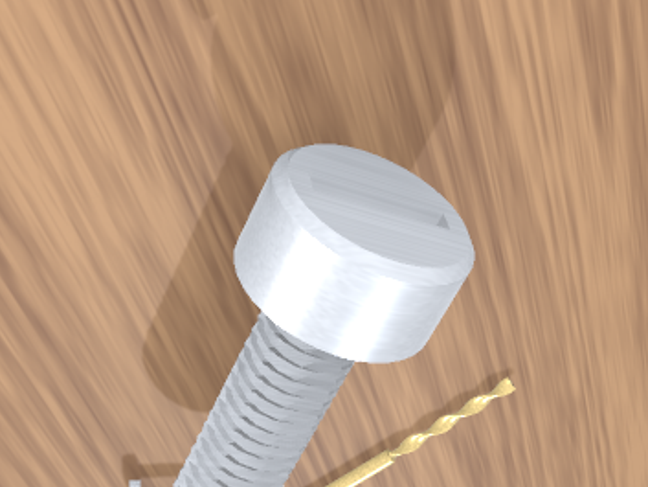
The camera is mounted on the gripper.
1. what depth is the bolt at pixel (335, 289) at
about 6.0 in
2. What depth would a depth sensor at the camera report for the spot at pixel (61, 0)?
about 6.1 in
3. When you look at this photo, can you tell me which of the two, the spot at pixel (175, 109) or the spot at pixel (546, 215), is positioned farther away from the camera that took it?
the spot at pixel (546, 215)
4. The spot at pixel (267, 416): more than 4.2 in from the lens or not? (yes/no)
yes
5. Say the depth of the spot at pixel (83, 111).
about 6.6 in
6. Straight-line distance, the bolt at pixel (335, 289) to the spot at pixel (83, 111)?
about 2.1 in
